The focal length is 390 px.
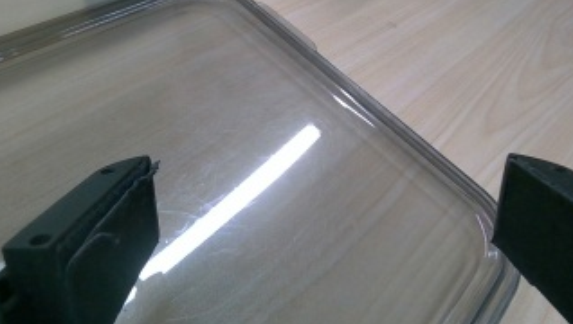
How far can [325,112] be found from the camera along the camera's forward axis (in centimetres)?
17.7

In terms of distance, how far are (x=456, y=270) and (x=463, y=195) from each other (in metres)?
0.036

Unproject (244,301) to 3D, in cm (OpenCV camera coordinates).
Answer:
(-1.3, 4.4, 12.6)

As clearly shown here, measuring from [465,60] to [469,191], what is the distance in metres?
0.093

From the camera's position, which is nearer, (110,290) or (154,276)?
(110,290)

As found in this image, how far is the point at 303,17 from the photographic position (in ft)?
0.698

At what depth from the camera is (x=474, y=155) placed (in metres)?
0.183

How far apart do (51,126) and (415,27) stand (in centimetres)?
19.6

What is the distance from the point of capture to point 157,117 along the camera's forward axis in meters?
0.157

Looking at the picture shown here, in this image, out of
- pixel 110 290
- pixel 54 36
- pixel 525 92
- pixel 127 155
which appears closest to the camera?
pixel 110 290

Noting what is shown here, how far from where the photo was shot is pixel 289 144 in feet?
0.537

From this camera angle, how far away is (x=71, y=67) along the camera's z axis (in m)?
0.162

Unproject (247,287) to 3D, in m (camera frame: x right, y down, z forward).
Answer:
(-0.013, 0.041, 0.129)

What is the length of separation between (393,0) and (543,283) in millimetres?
211

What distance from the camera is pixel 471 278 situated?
0.478 ft

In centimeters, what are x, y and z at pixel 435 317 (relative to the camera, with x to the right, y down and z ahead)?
(5.1, 5.4, 13.5)

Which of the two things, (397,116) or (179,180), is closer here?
(179,180)

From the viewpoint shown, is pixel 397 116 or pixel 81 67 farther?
pixel 397 116

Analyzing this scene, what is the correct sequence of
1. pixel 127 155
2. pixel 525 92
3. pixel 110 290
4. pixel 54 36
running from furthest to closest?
pixel 525 92
pixel 54 36
pixel 127 155
pixel 110 290

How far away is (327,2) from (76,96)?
0.144 m

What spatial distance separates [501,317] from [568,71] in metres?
0.179

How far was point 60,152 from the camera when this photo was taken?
141 mm

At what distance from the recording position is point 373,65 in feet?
0.666
